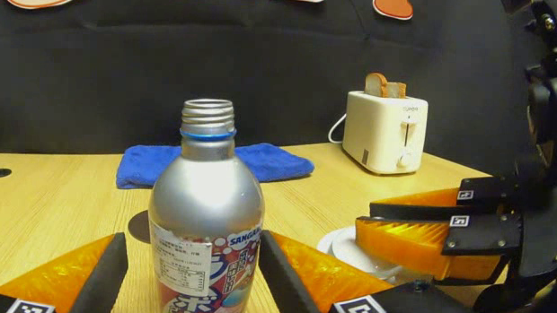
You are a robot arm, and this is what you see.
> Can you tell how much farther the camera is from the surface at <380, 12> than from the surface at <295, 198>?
0.155 m.
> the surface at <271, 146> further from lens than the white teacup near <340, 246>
Yes.
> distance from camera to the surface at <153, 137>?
0.399 m.
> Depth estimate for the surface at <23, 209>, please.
0.200 m.
